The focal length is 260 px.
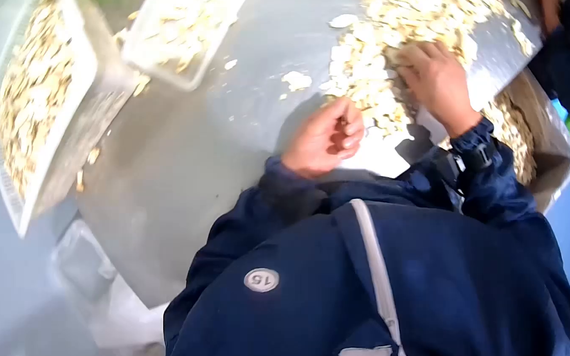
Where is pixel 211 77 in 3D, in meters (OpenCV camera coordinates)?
(-0.127, -0.170, 0.410)

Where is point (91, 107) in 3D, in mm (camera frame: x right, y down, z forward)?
(-330, -106, 339)

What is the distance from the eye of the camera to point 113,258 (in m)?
0.53

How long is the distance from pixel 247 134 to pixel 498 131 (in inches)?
27.71

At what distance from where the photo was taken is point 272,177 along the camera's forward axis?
38.2 centimetres

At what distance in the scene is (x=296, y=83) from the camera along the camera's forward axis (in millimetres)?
396

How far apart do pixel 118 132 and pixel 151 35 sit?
21.1 cm

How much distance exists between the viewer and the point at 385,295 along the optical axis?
0.576 ft

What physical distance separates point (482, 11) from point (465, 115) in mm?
265

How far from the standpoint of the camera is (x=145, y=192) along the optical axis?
0.47 meters

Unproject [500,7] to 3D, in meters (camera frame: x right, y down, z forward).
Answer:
(0.450, -0.326, 0.301)

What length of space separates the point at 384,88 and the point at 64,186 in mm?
720

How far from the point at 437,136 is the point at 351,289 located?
32.0cm

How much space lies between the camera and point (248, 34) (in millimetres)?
387

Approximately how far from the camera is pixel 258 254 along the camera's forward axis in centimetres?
26.8

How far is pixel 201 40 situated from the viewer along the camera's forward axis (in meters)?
0.39

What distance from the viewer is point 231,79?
0.41 m

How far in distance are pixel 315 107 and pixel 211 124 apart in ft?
0.59
